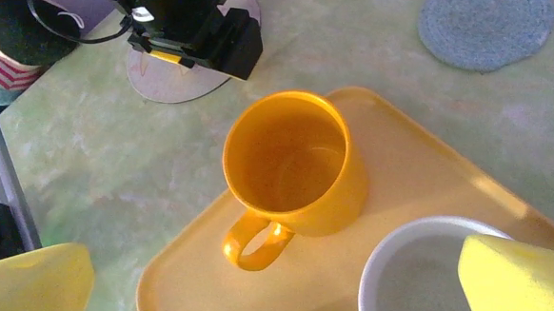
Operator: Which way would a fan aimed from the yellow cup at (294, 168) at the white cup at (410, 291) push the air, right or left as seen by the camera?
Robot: right
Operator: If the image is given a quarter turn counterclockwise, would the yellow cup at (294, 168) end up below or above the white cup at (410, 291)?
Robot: below
